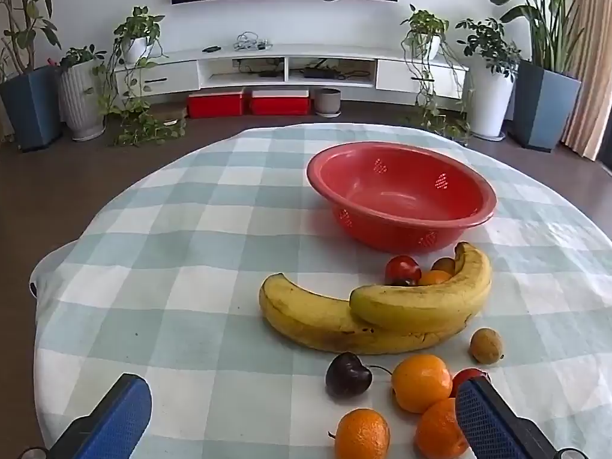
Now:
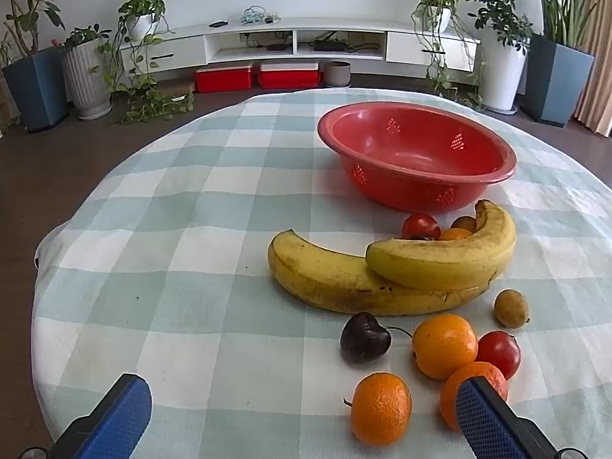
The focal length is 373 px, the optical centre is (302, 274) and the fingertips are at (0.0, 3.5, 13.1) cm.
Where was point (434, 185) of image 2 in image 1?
[415, 229]
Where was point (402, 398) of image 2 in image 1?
[381, 432]
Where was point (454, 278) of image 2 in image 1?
[431, 321]
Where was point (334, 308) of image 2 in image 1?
[320, 347]
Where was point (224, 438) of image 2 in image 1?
out of view
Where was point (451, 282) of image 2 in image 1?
[428, 324]
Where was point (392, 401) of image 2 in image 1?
[372, 434]
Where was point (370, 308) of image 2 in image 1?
[353, 348]
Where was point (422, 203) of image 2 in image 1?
[405, 246]
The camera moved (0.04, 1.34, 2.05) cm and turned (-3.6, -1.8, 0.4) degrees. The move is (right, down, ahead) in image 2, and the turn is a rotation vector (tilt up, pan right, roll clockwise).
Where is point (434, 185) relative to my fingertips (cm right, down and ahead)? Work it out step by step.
Same point in image 1: (415, 229)
Lens distortion: too large to triangulate
Estimated depth ≈ 27.9 cm
Right of the camera ≈ 10.5 cm
Down from the camera ≈ -7.2 cm
Offset = (right, down, depth) - fingertips = (10.5, -7.2, 27.9) - (0.0, 3.5, 13.1) = (10.5, -10.7, 14.8) cm
Would the fingertips close on that exact spot? no
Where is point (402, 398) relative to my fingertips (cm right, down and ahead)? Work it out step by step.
Same point in image 1: (381, 432)
Lens distortion: large, but it mostly cancels out here
With the camera's turn undone = (381, 432) rotated by (3.6, 1.8, -0.4) degrees = (392, 405)
Disparity in x = 392 - 402 = -10 px
Pixels from centre = 392 - 302 = 90 px
Depth = (focal length × move right - pixels from centre × move ahead) / disparity = (373 × 0.04 - 90 × 2.05) / (-10) = (14.92 - 184.5) / (-10) = -169.58 / (-10) = 17.0 cm
Right of the camera ≈ 4.8 cm
Down from the camera ≈ 6.0 cm
Offset = (right, down, depth) - fingertips = (4.8, 6.0, 17.0) - (0.0, 3.5, 13.1) = (4.8, 2.5, 3.9) cm
Would the fingertips close on that exact spot? no
